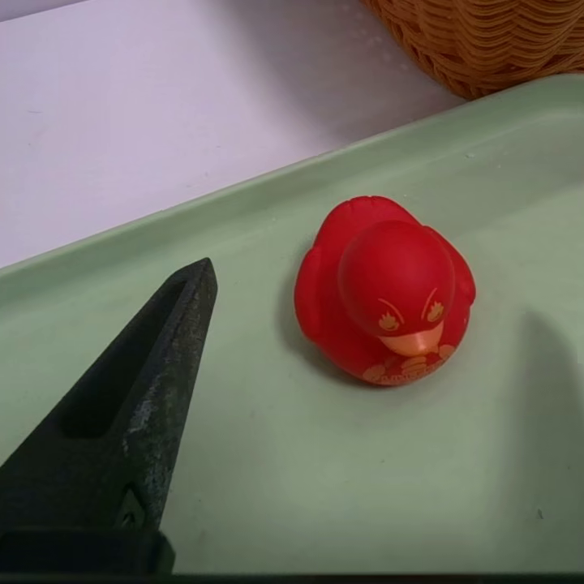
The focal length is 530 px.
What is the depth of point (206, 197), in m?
0.164
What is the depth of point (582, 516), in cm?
12.2
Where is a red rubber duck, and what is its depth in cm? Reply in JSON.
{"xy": [386, 282], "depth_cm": 11.1}
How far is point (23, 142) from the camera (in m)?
0.202
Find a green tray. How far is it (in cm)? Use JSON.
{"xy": [490, 469], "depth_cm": 12.8}
